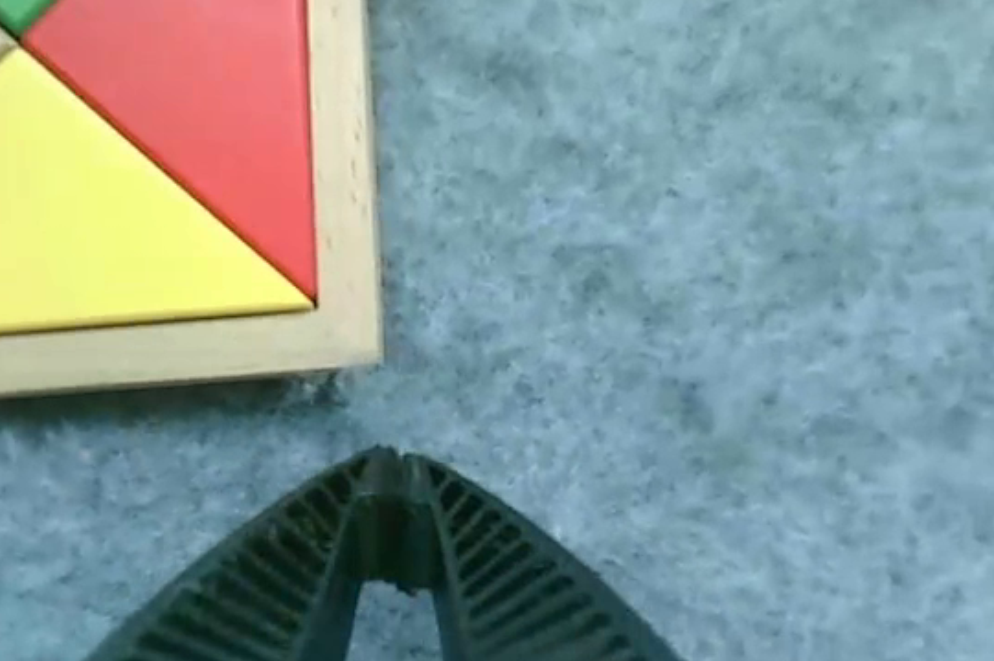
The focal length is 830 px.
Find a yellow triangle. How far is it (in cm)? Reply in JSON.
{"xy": [26, 219], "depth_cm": 13.4}
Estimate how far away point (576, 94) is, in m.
0.143
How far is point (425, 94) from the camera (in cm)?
14.4
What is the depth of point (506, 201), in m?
0.140
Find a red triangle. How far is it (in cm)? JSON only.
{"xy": [177, 35], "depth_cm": 13.9}
